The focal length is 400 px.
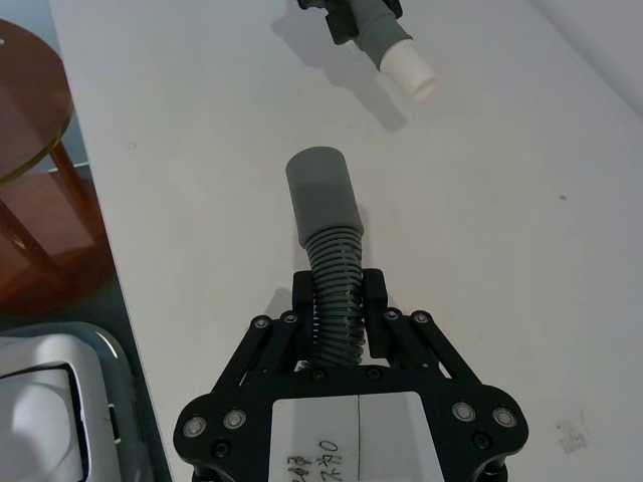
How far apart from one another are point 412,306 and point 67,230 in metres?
0.88

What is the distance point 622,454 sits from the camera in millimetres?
212

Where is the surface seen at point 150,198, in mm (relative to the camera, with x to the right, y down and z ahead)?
(-130, -33, 302)

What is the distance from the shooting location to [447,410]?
0.11m

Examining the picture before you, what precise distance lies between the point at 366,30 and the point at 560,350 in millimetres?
228

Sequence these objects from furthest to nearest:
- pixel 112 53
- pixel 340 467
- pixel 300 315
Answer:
1. pixel 112 53
2. pixel 300 315
3. pixel 340 467

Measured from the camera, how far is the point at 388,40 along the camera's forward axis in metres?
0.22

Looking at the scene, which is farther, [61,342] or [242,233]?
[61,342]

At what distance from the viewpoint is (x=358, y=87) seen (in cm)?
36.6

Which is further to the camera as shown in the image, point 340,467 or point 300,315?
point 300,315

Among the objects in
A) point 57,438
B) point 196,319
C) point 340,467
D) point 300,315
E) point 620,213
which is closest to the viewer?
point 340,467

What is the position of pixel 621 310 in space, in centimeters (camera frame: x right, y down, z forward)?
(20.1, 4.7, 26.2)

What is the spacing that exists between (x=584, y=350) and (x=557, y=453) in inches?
2.66

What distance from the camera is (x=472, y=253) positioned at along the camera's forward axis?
0.28 m

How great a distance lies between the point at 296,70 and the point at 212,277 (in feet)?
0.72

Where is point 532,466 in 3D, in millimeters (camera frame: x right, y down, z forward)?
(113, 120, 208)

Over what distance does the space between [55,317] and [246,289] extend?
2.404 ft

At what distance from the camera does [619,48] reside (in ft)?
1.34

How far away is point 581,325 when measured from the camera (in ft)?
0.83

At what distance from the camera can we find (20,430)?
1.892ft

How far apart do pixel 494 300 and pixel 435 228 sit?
66 millimetres

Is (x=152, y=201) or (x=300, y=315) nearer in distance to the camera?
(x=300, y=315)

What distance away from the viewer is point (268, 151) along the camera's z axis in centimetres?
32.4
